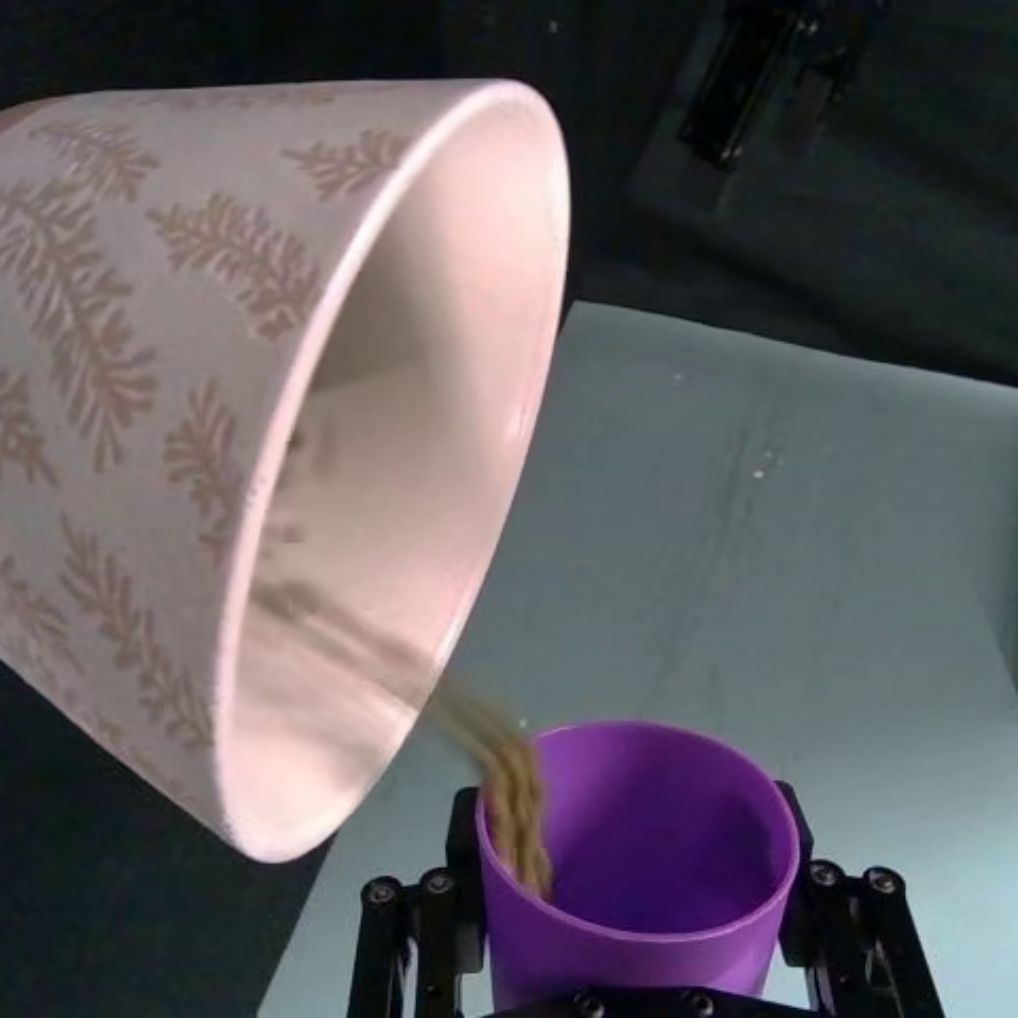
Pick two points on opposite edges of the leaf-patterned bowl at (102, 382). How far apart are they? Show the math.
True size ≈ 10.6 cm
Edges: (227, 88), (227, 843)
Apparent size = 843 - 88 = 755 px
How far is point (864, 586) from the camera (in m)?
0.826
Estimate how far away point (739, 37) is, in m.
0.284
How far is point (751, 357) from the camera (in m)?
0.939
